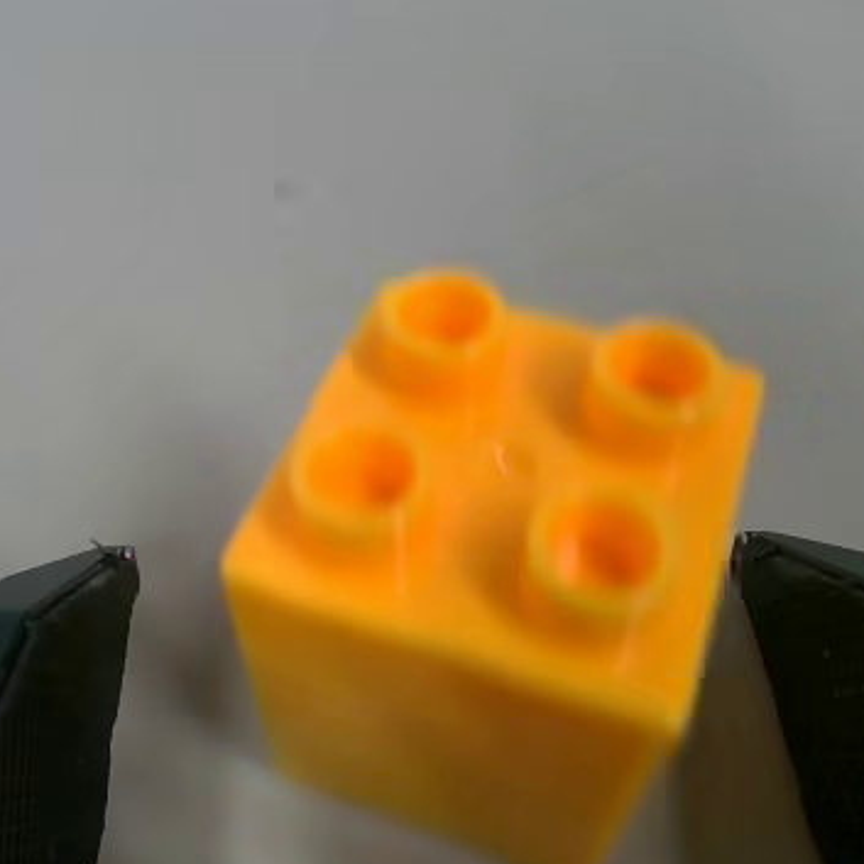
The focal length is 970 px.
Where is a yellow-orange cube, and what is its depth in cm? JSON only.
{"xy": [500, 571], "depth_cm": 6.8}
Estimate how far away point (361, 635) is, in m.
0.069
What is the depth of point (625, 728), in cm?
6.5
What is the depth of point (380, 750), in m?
0.077
